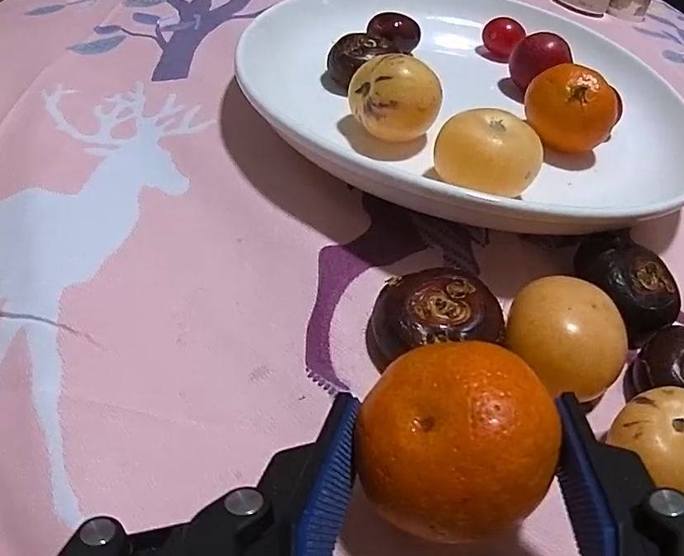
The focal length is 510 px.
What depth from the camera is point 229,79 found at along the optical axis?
0.270 meters

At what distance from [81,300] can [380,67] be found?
14.7 centimetres

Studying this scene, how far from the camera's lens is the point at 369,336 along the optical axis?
0.163 m

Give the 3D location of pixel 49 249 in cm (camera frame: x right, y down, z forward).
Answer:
(-11.5, -1.1, 17.3)

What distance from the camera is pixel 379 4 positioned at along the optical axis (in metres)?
0.311

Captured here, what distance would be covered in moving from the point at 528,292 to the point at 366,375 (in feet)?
0.187

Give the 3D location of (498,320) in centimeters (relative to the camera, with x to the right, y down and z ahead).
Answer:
(4.7, 1.3, 14.9)

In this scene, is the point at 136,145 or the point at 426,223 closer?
the point at 426,223

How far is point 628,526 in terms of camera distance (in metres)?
0.064

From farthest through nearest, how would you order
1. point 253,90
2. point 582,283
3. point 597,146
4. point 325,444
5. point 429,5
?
1. point 429,5
2. point 597,146
3. point 253,90
4. point 582,283
5. point 325,444

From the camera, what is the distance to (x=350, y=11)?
30.2cm

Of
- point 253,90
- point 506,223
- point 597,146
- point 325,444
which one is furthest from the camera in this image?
point 597,146

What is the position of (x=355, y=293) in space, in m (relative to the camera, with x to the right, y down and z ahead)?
(0.004, 0.005, 0.174)

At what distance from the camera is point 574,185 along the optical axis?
215 millimetres

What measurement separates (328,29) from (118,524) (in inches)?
11.55

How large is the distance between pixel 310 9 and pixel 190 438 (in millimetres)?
258

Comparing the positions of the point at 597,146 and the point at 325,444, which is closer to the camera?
the point at 325,444

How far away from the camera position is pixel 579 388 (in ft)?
0.450

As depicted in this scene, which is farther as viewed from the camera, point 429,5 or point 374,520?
point 429,5

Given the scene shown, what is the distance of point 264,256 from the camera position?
0.603 ft

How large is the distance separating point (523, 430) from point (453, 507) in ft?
0.069

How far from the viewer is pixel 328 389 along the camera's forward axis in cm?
15.0

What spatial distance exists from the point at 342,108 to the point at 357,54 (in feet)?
0.097
